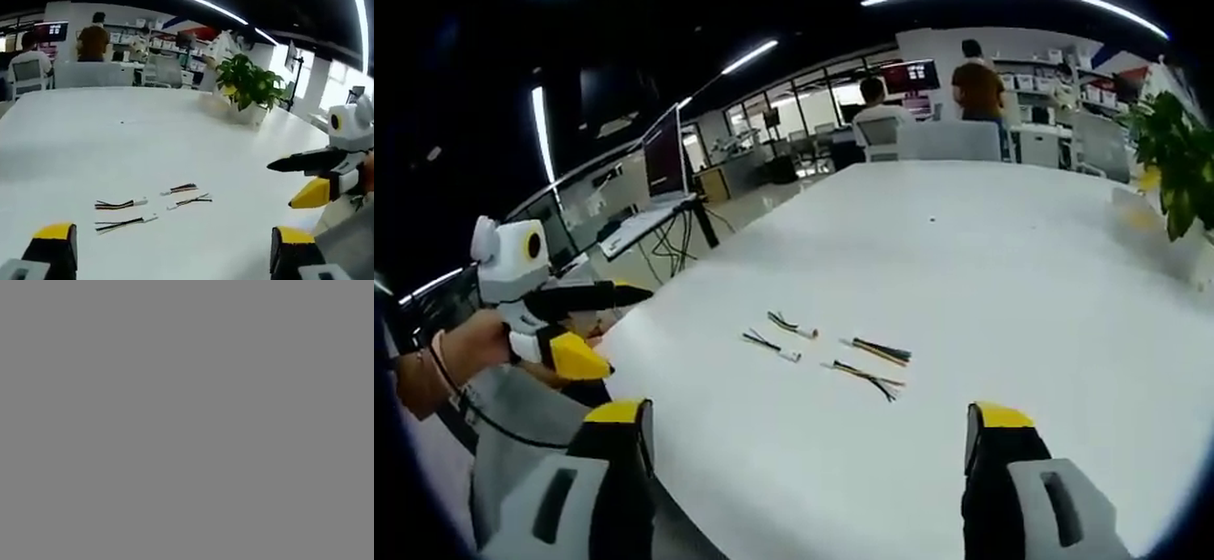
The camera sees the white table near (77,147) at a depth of 388 millimeters.
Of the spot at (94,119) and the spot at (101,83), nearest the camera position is the spot at (94,119).
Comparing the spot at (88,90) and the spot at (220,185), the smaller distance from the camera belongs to the spot at (220,185).
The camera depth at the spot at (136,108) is 730 millimeters.
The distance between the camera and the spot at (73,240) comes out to 72 millimeters.
